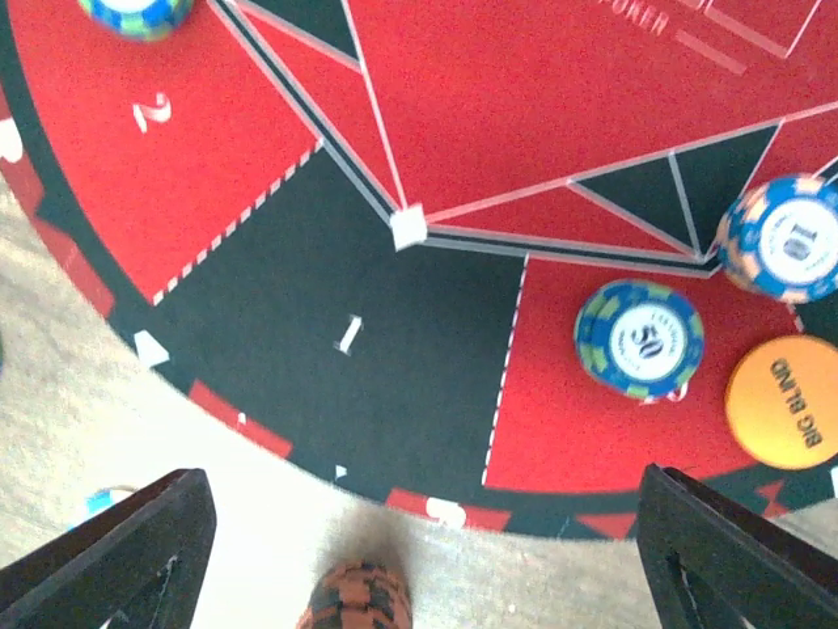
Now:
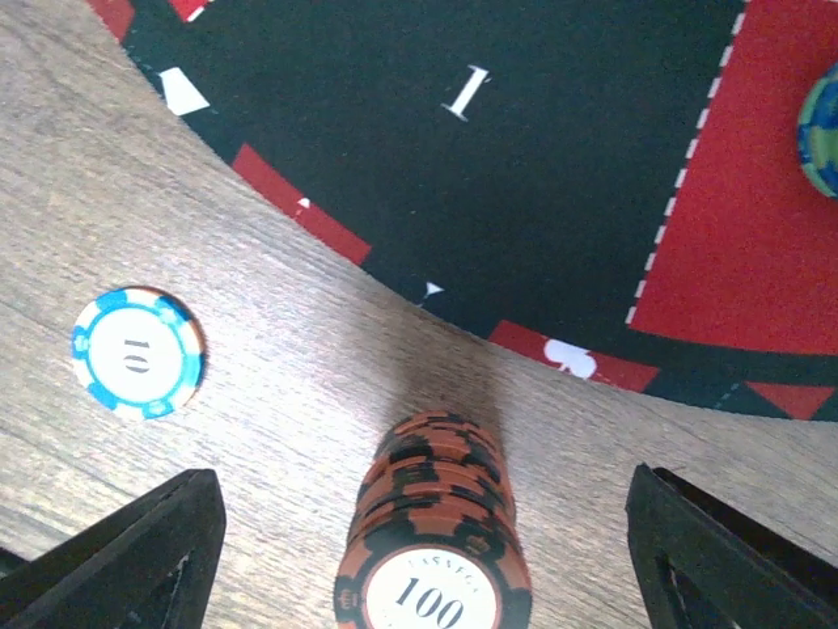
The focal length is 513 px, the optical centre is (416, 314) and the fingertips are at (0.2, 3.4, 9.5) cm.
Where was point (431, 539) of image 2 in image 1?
out of view
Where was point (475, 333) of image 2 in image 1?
[376, 499]
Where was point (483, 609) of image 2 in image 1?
out of view
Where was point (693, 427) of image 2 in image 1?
[545, 554]
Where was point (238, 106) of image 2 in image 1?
[190, 353]
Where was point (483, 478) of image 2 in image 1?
[378, 620]
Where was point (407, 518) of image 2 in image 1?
out of view
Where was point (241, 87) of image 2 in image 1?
[191, 341]
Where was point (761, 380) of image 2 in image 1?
[585, 514]
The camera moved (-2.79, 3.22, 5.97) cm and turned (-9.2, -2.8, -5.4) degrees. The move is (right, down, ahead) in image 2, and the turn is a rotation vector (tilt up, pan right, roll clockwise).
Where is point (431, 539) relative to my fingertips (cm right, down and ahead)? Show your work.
Same point in image 1: out of view, so can't triangulate
Depth by eye ≈ 10.0 cm
Right of the camera = (x − centre x) × depth ÷ focal length = (431 − 416) × 10.0 ÷ 513 = 0.3 cm
Down from the camera = (y − centre y) × depth ÷ focal length = (539 − 314) × 10.0 ÷ 513 = 4.4 cm
Offset = (right, down, depth) − fingertips = (0.3, 4.4, 10.0) − (0.2, 3.4, 9.5) = (0.1, 1.0, 0.5) cm
Would closing now pinch that exact spot? maybe
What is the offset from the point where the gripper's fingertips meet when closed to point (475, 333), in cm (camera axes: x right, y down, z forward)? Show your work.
Same point in image 1: (376, 499)
Lens distortion: small
Without the rotation = (376, 499) rotated by (9.2, 2.8, 5.4) degrees = (390, 407)
Shift in x = 390 − 475 = -85 px
Pixels from centre = 390 − 416 = -26 px
Depth = (focal length × move right − pixels from centre × move ahead) ÷ shift = (513 × (-2.79) − (-26) × 5.97) ÷ (-85) = (-1431.27 − (-155.22)) ÷ (-85) = -1276.05 ÷ (-85) = 15.0 cm
Right of the camera = (x − centre x) × depth ÷ focal length = (475 − 416) × 15.0 ÷ 513 = 1.7 cm
Down from the camera = (y − centre y) × depth ÷ focal length = (333 − 314) × 15.0 ÷ 513 = 0.6 cm
Offset = (right, down, depth) − fingertips = (1.7, 0.6, 15.0) − (0.2, 3.4, 9.5) = (1.5, -2.8, 5.5) cm
Would closing now pinch that exact spot? no
